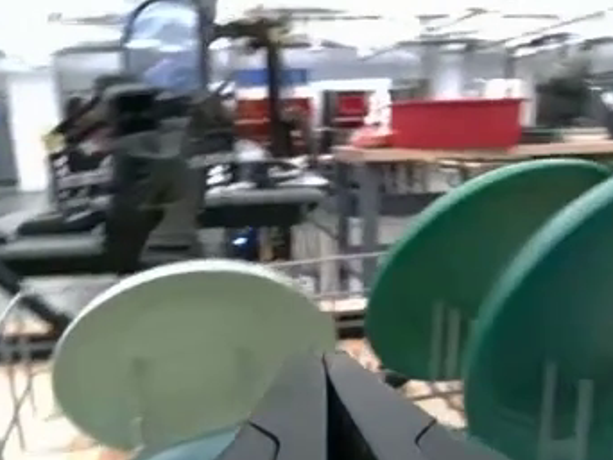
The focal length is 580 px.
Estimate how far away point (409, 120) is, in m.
2.581
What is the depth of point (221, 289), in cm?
37.3
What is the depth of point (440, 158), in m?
2.566
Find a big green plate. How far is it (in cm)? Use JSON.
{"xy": [461, 242], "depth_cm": 47.4}
